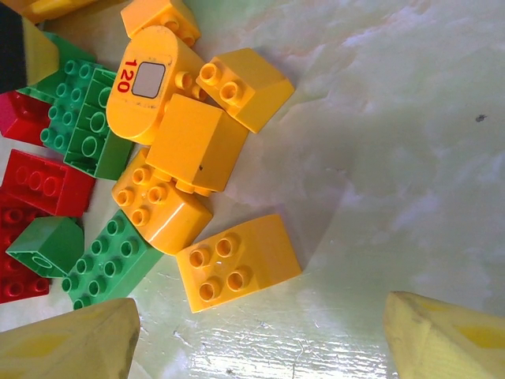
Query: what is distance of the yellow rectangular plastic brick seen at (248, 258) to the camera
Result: Approximately 0.142 m.
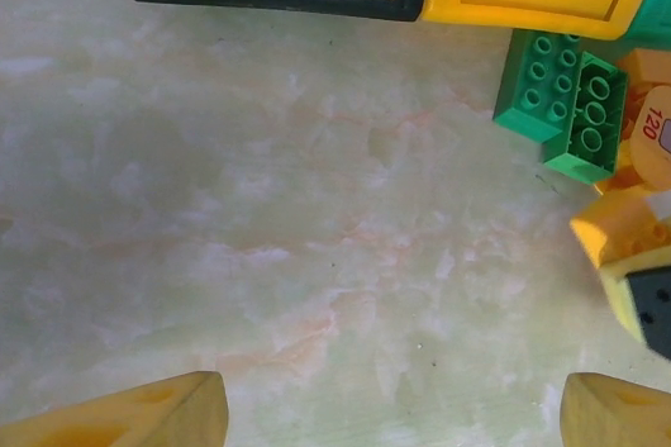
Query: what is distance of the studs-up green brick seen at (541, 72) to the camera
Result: Approximately 0.256 m.
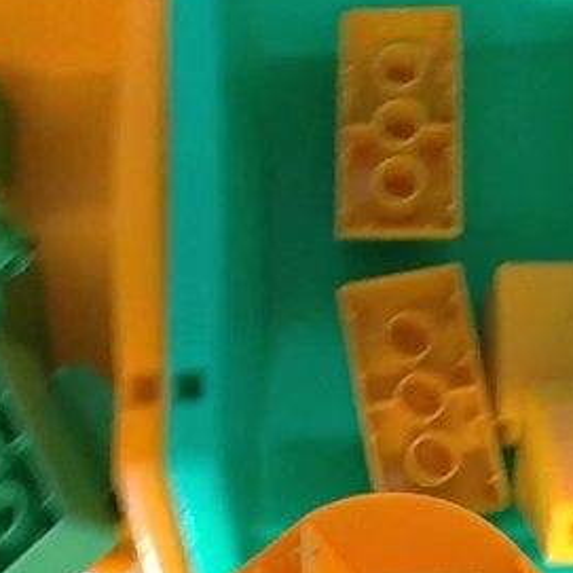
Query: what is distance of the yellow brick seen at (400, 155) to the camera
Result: Approximately 0.220 m.
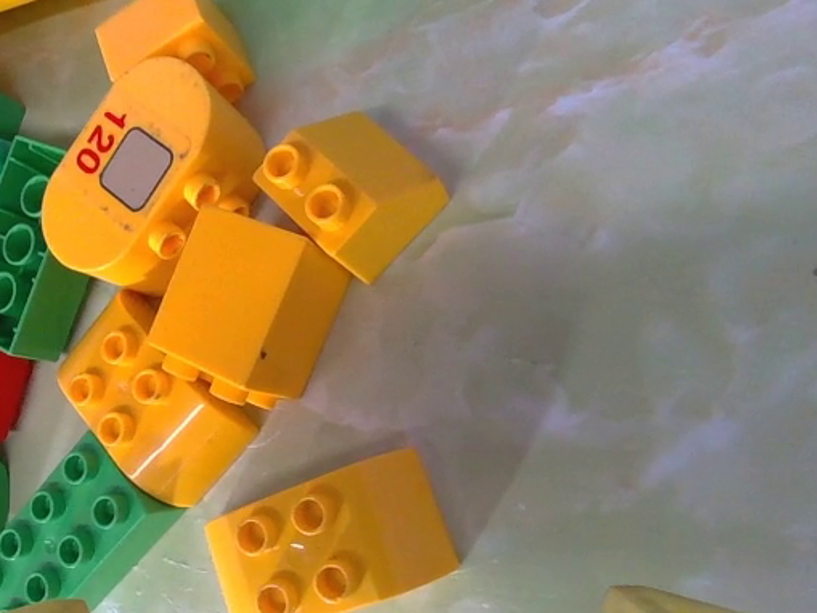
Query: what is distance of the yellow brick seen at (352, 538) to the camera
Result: Approximately 0.146 m.
